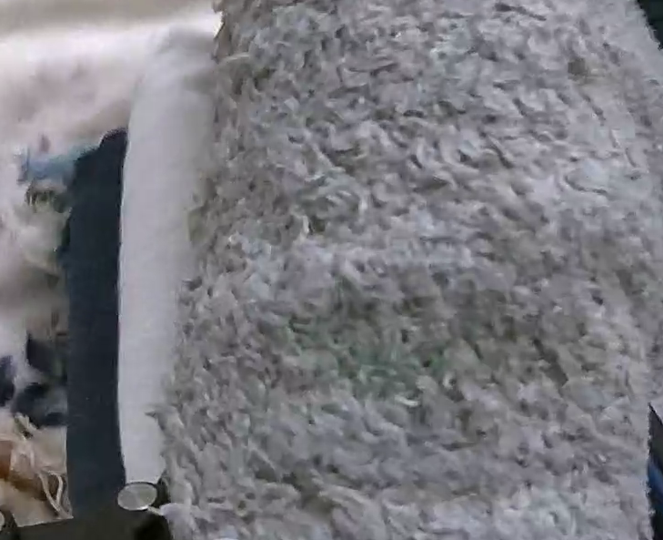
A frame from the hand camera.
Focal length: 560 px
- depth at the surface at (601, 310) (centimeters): 7.3
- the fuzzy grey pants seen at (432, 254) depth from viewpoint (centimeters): 7.3
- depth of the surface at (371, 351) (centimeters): 7.4
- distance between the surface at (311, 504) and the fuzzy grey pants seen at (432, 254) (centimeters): 3.8
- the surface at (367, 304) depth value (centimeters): 7.4
